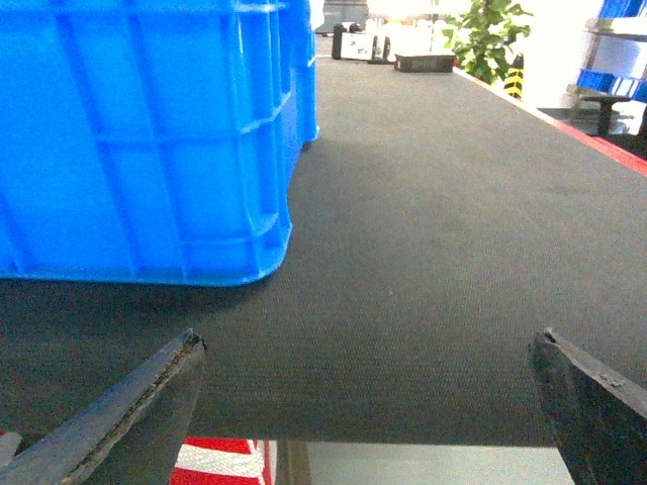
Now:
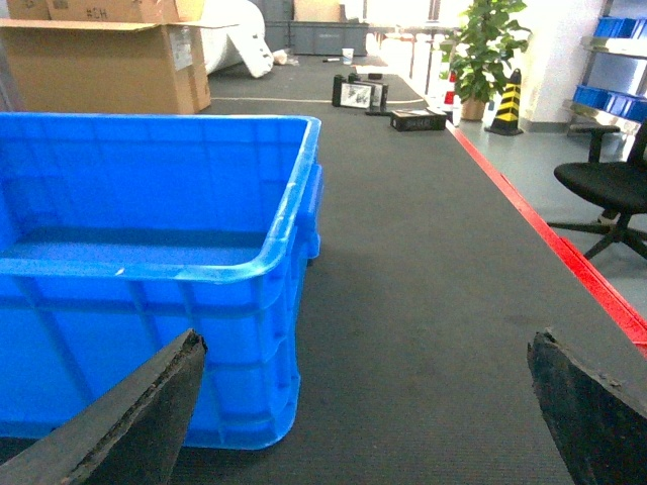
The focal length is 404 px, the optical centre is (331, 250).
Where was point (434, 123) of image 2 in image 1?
[441, 64]
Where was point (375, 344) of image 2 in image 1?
[386, 206]
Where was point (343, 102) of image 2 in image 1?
[343, 54]
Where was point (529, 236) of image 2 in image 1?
[557, 137]
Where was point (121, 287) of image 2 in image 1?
out of view
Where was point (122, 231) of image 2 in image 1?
hidden
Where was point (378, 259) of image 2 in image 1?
[386, 148]
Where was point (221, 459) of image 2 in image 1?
[183, 299]
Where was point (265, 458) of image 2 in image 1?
[242, 299]
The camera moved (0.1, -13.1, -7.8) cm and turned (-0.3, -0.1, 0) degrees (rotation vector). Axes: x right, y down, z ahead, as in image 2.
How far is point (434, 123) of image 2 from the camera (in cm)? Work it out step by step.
Match in image 1: (441, 64)
Lens distortion: small
Without the rotation = (441, 64) rotated by (0.3, 0.1, 0) degrees = (442, 61)
Parallax in y = 61 − 123 = -62 px
Pixels from centre = 61 − 250 = -189 px
Depth = (focal length × move down − pixels from centre × move ahead) ÷ parallax = (404 × (-13.1) − (-189) × (-7.8)) ÷ (-62) = (-5292.4 − 1474.2) ÷ (-62) = -6766.6 ÷ (-62) = 109.1 cm
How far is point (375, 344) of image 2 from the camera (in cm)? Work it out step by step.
Match in image 1: (386, 206)
Lens distortion: small
Without the rotation = (386, 206) rotated by (0.3, 0.1, 0) degrees = (387, 204)
Parallax in y = 204 − 344 = -140 px
Pixels from centre = 204 − 250 = -46 px
Depth = (focal length × move down − pixels from centre × move ahead) ÷ parallax = (404 × (-13.1) − (-46) × (-7.8)) ÷ (-140) = (-5292.4 − 358.8) ÷ (-140) = -5651.2 ÷ (-140) = 40.4 cm
